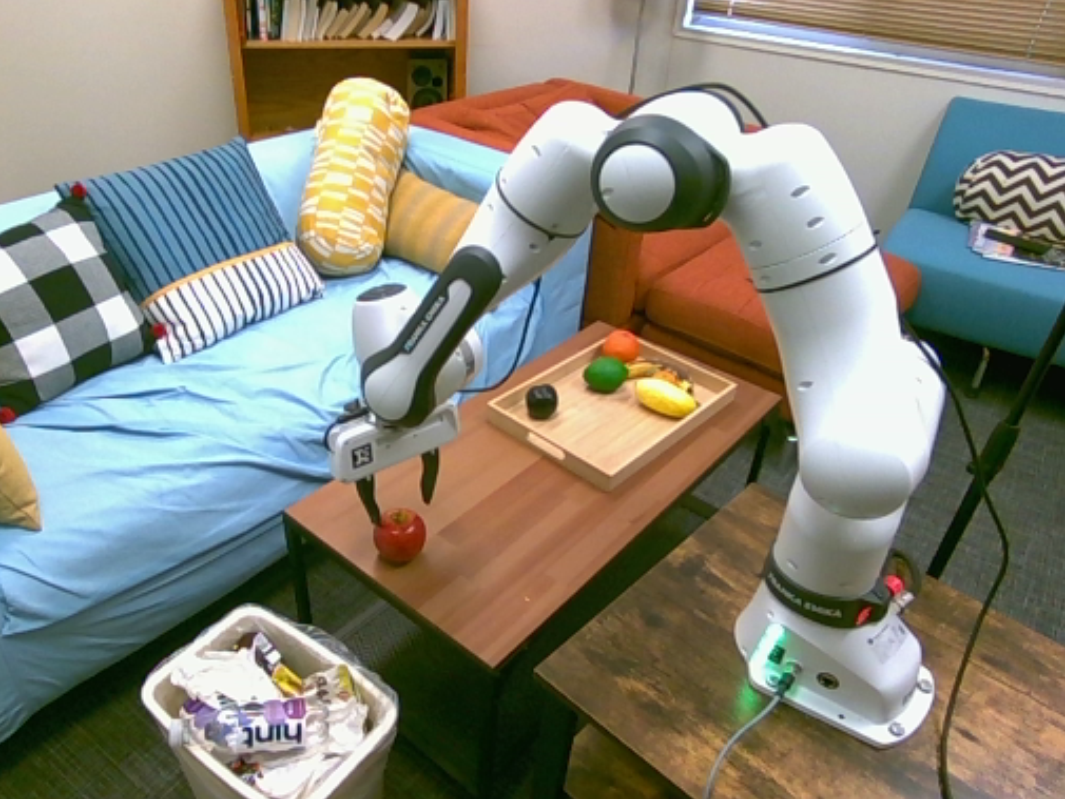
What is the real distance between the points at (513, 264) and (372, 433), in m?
0.353
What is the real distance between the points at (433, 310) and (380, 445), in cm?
28.9
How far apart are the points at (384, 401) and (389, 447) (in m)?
0.189
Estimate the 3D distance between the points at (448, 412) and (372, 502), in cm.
16.9
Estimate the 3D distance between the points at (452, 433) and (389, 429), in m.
0.116
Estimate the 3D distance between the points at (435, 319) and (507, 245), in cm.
11.4
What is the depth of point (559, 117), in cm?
83.6
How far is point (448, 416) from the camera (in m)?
1.210
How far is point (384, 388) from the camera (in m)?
0.985
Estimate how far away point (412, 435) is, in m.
1.187
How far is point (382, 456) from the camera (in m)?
1.170
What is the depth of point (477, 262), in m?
0.894
